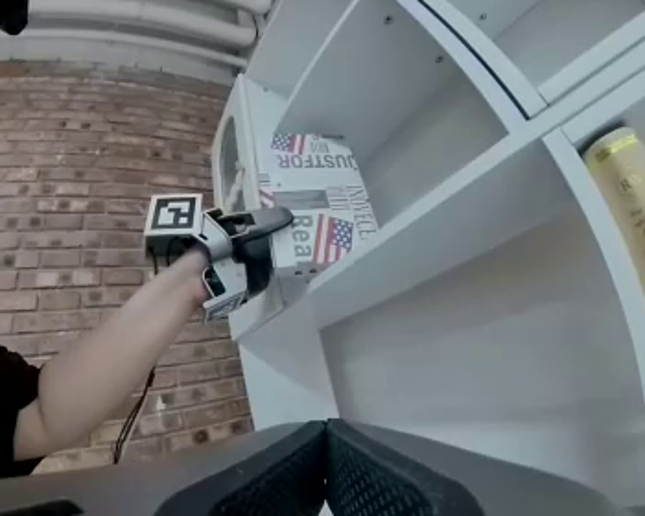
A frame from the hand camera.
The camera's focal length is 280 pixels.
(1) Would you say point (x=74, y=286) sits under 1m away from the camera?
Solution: yes
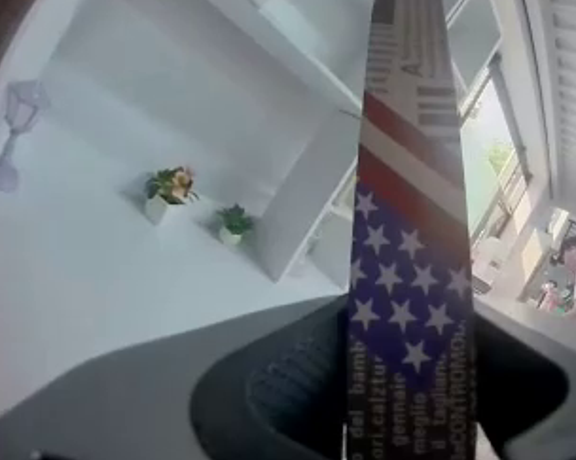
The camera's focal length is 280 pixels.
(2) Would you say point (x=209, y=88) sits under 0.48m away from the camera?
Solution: no
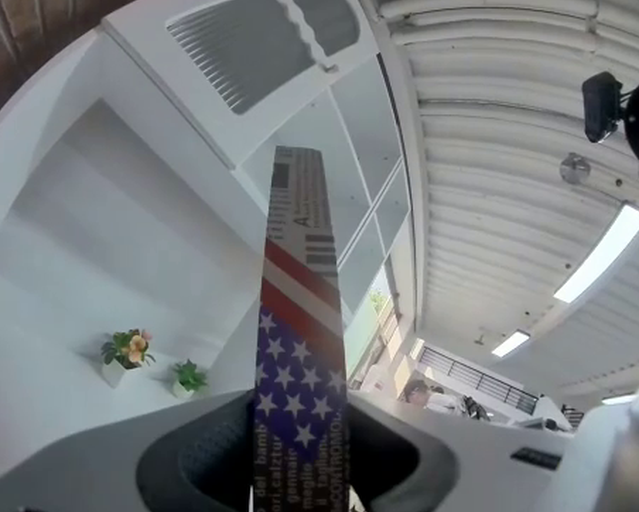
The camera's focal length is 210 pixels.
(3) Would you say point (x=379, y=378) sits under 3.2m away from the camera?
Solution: yes
